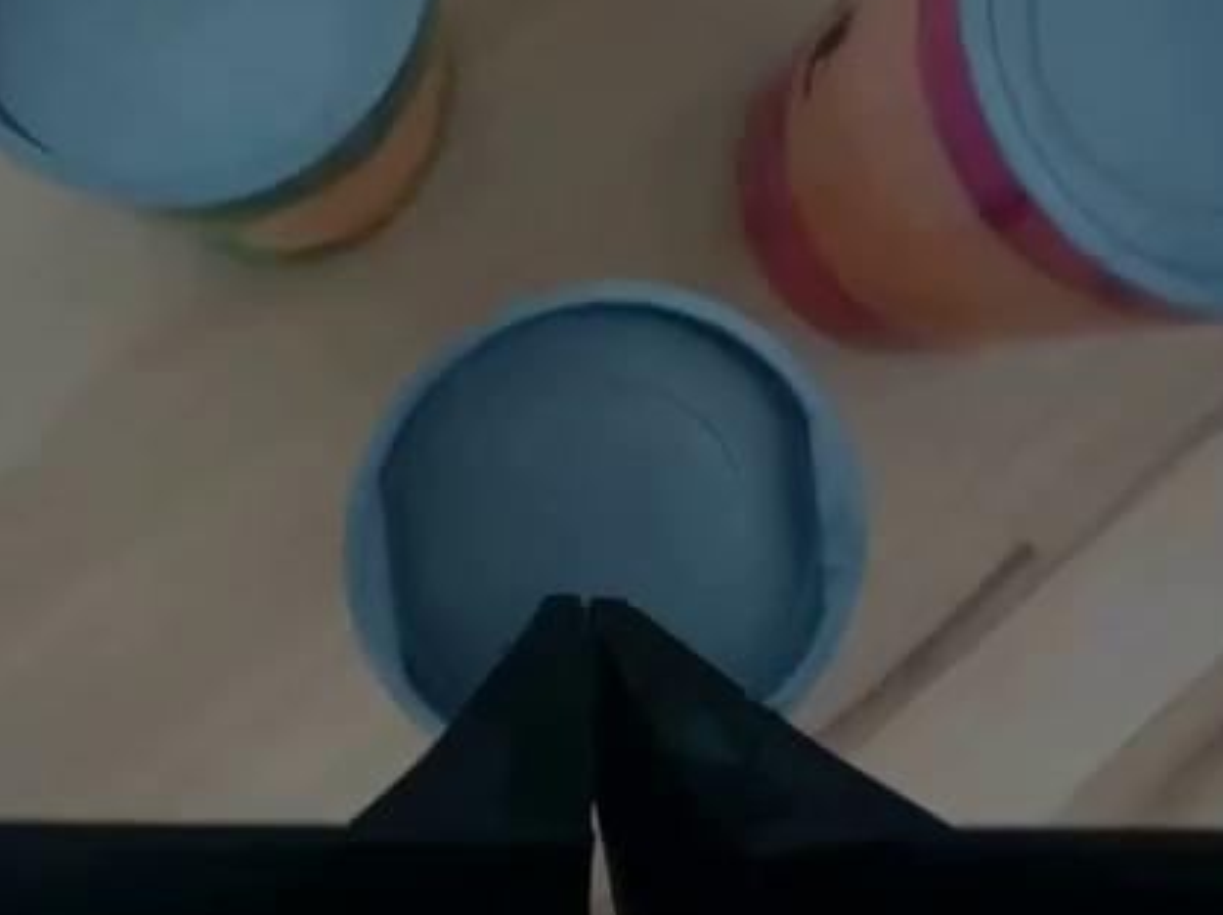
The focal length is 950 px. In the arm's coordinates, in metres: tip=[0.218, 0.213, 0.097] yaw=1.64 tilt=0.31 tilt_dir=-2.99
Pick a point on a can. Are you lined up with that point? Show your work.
Can: at (596, 508)
Spot straight below the gripper: (582, 577)
Gap right in the picture ≈ -0.001 m
Gap up in the picture ≈ 0.016 m
Picture right, in the arm's axes = (cos(yaw), sin(yaw)) = (cos(1.64), sin(1.64)) = (-0.069, 0.998)
Picture up, in the arm's axes = (-sin(yaw), cos(yaw)) = (-0.998, -0.069)
Move = gap right × picture right + gap up × picture up = -0.001 × (-0.069, 0.998) + 0.016 × (-0.998, -0.069) = (-0.016, -0.002) m
New position = tip + move = (0.218, 0.213) + (-0.016, -0.002) = (0.202, 0.211) m
Length of the move = √((-0.016)² + (-0.002)²) = 0.016 m
Lined up (within 0.02 m)? 0.016 < 0.02, so yes
